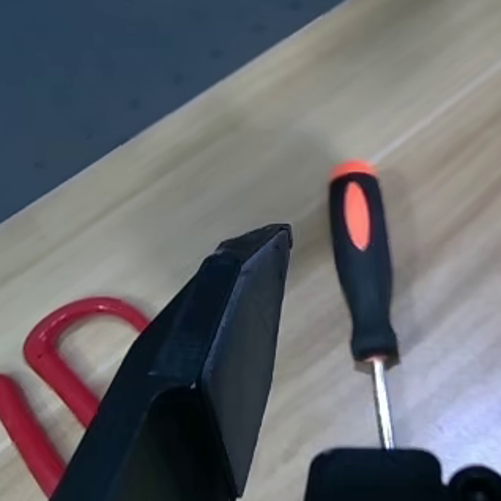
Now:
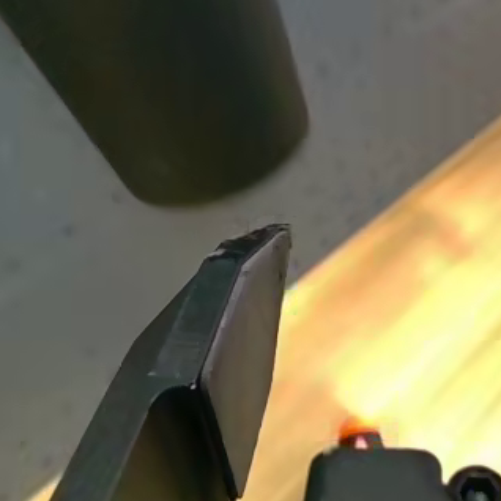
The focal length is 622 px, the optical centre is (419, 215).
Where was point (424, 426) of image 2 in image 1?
[435, 184]
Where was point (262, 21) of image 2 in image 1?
out of view
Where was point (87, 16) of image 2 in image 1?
out of view
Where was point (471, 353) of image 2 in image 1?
[497, 112]
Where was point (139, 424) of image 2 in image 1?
on the gripper
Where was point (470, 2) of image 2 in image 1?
out of view
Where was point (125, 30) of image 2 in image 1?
out of view
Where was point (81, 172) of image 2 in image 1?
out of view
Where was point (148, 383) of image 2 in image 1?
on the gripper
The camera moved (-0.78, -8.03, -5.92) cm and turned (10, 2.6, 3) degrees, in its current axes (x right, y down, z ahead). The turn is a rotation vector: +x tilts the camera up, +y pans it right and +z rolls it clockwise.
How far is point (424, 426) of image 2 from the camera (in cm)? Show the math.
Same point in image 1: (435, 184)
Lens distortion: small
With the camera's turn undone = (435, 184) rotated by (-10, -2.6, -3) degrees = (408, 293)
Parallax in y = 293 - 426 = -133 px
Pixels from centre = 293 - 215 = 78 px
Depth = (focal length * move down - pixels from centre * move ahead) / parallax = (622 * (-8.03) - 78 * (-5.92)) / (-133) = (-4994.66 - (-461.76)) / (-133) = -4532.9 / (-133) = 34.1 cm
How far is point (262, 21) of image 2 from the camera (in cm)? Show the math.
Same point in image 1: out of view, so can't triangulate
Depth ≈ 16.1 cm
